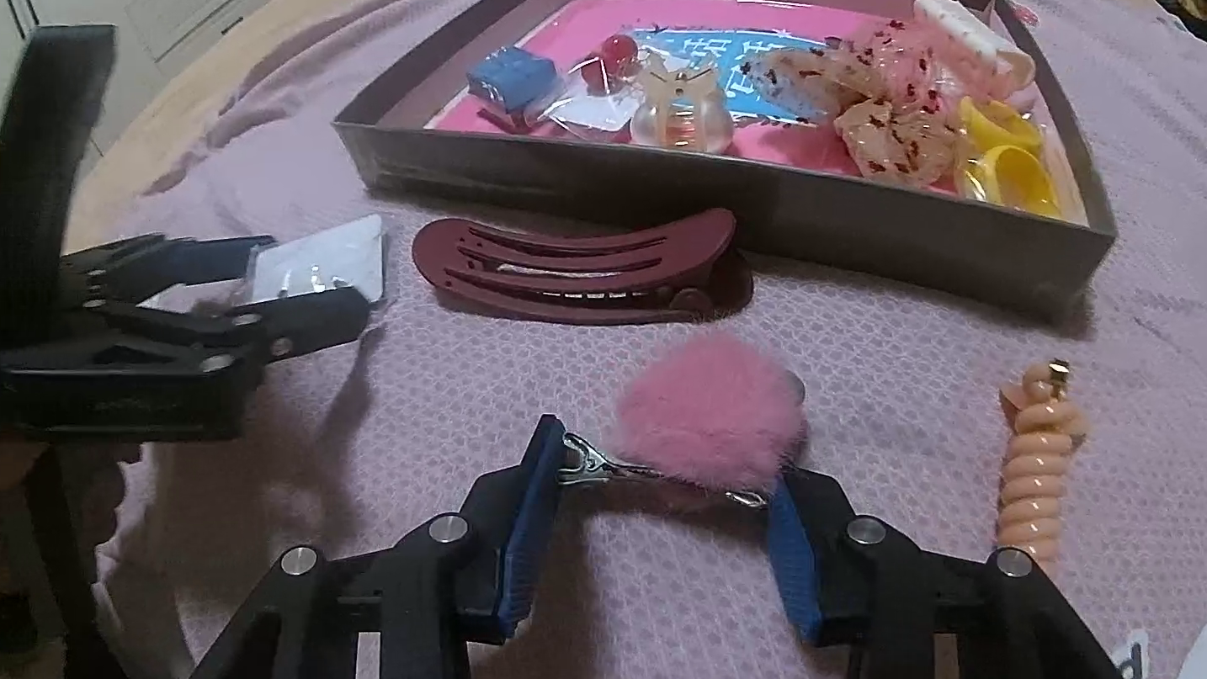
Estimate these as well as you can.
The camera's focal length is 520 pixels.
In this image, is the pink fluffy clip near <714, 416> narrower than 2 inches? yes
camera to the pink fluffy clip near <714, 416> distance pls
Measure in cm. around 10.4 centimeters
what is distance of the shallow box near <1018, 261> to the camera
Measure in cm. around 12.3 centimeters
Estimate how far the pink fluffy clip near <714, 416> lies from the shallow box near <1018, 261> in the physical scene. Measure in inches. around 4.0 inches
